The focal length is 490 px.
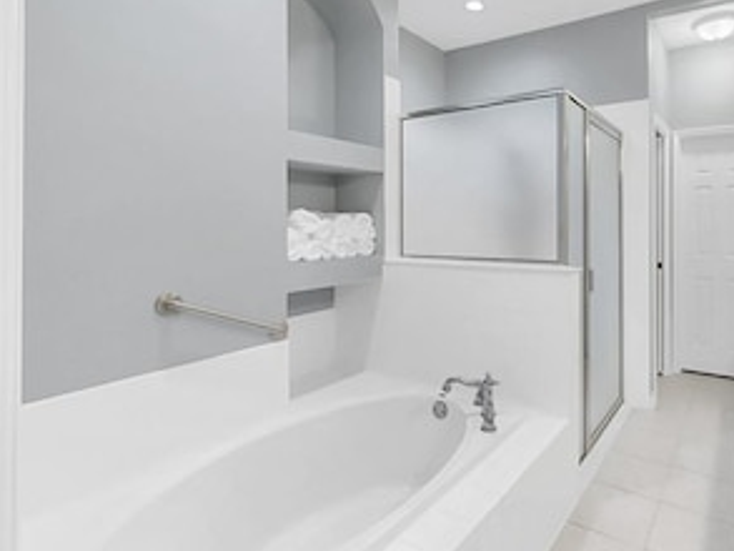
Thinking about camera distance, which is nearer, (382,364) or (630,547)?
(630,547)

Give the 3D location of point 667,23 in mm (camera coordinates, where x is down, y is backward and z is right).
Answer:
(-1610, -2542, 1917)

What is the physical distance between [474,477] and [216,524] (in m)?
0.86

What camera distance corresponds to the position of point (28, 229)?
156 cm

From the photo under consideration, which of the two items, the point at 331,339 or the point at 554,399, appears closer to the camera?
the point at 554,399

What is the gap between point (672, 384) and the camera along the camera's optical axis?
3121 mm

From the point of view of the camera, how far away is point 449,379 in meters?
2.10

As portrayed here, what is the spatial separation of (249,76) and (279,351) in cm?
105

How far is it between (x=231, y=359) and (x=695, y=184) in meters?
3.24

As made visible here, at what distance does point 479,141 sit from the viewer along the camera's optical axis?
2226mm

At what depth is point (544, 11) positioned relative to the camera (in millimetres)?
2683

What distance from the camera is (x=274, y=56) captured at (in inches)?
76.9

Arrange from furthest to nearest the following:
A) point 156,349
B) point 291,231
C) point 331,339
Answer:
point 331,339, point 291,231, point 156,349

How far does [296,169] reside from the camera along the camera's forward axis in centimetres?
243

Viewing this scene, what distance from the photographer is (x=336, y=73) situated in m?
2.54

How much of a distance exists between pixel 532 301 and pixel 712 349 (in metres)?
2.22

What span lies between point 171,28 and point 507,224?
1.46 m

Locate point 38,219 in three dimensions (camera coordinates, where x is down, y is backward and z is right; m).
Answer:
(-0.17, -1.57, -0.80)

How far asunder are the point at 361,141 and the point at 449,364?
3.84 ft

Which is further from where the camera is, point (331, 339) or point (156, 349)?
point (331, 339)

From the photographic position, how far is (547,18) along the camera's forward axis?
2778 mm

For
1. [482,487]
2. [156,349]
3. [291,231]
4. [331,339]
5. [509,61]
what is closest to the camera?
[482,487]

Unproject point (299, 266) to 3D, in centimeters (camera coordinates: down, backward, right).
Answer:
(-5, -219, -22)
